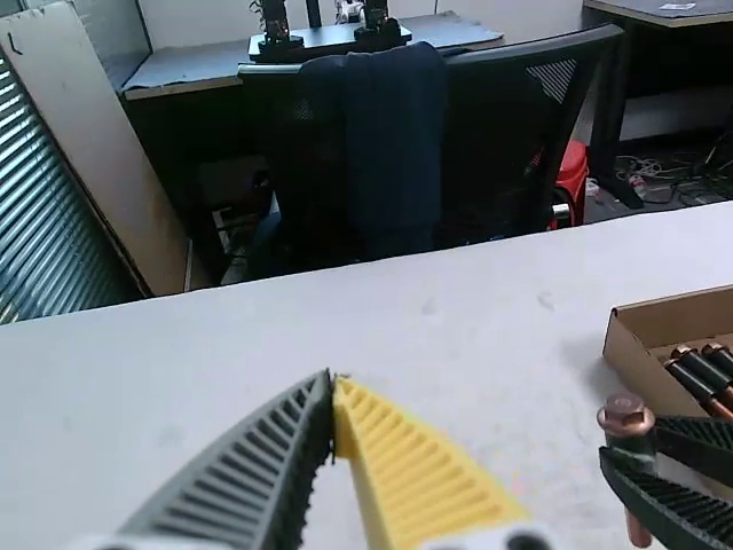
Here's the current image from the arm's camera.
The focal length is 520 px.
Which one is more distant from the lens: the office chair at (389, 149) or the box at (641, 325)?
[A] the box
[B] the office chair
B
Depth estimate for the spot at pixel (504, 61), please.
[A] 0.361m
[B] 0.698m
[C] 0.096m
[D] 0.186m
B
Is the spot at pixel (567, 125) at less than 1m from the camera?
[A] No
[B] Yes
B
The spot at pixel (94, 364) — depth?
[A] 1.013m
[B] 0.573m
B
